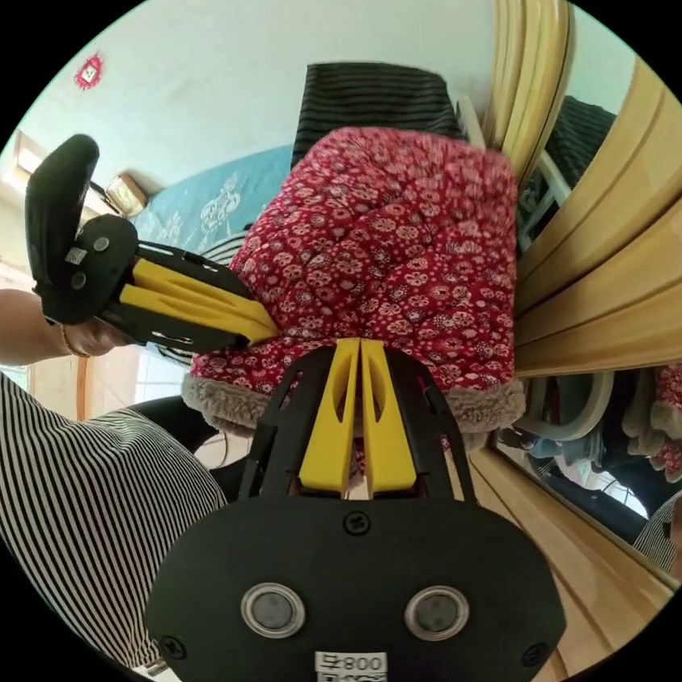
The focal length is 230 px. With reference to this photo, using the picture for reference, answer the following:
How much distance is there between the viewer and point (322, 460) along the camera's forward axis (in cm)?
6.4

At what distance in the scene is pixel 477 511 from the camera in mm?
41

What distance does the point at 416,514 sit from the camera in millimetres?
43

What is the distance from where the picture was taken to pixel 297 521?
43mm

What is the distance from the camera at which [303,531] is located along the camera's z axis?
1.63 inches

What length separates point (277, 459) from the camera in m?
0.064

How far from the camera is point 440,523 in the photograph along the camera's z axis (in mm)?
40

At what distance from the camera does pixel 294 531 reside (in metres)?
0.041

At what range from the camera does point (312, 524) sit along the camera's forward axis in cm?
4.3

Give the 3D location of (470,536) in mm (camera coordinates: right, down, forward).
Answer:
(30, 47, 36)
